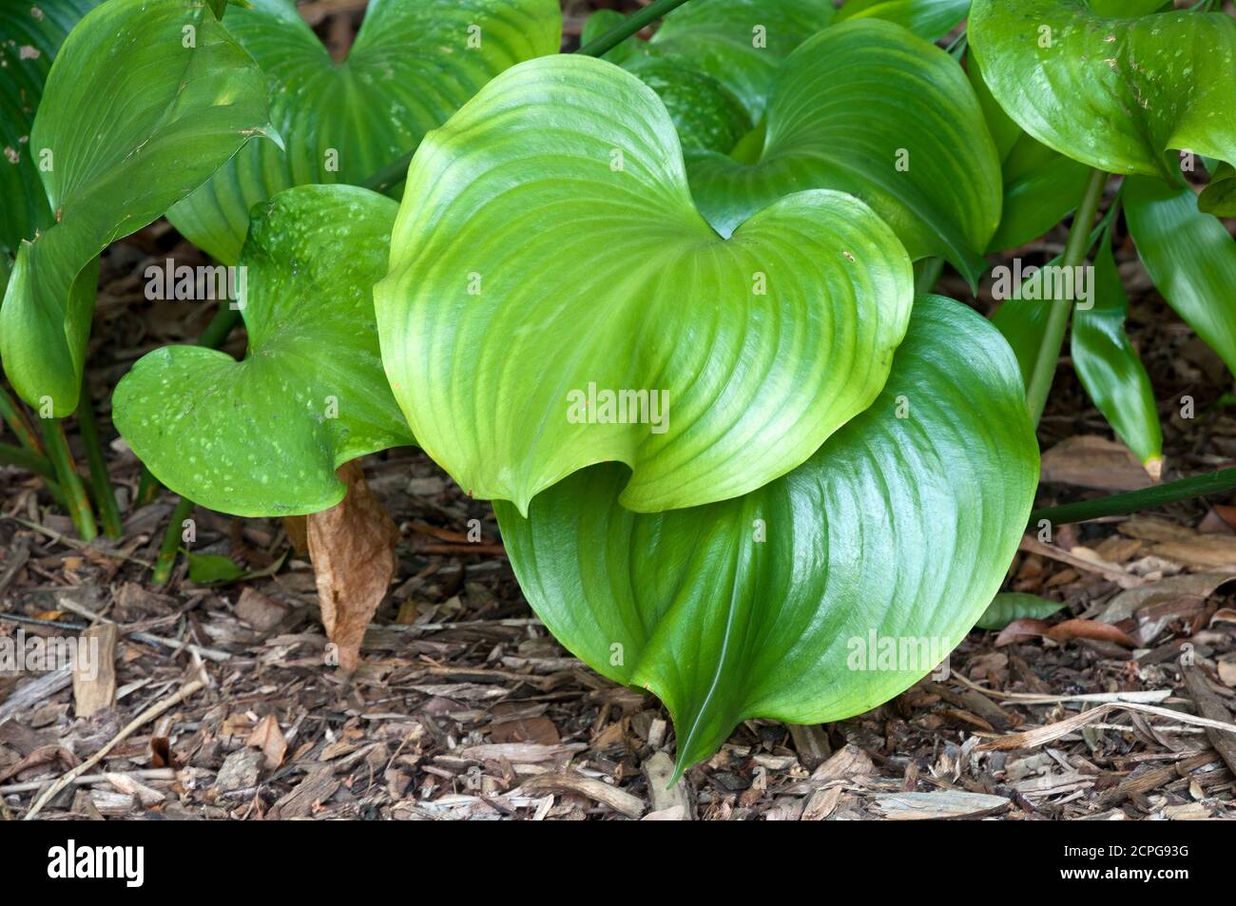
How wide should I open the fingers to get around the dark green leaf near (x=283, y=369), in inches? 6 in
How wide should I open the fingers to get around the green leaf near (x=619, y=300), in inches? 8 in
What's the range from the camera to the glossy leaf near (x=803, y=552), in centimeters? 78 cm
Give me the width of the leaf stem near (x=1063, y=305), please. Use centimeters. 1 cm
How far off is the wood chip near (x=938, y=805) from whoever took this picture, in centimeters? 82 cm
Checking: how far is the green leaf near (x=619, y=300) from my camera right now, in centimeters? 75 cm
